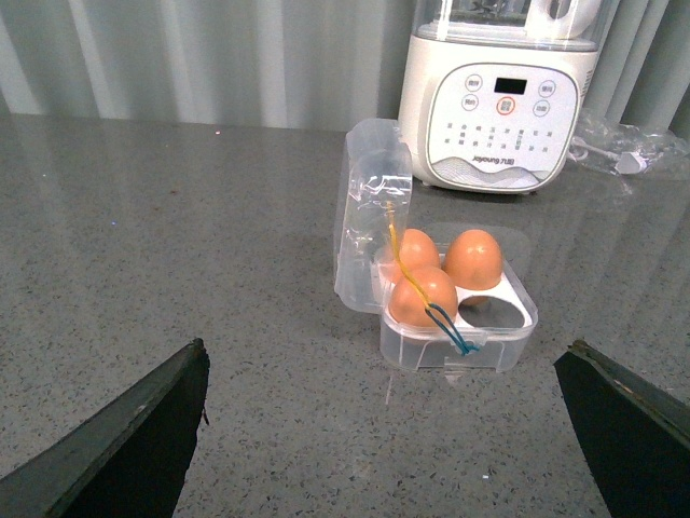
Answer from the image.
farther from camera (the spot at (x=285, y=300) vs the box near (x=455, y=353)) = The spot at (x=285, y=300)
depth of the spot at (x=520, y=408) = 0.261 meters
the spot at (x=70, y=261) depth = 0.368 meters
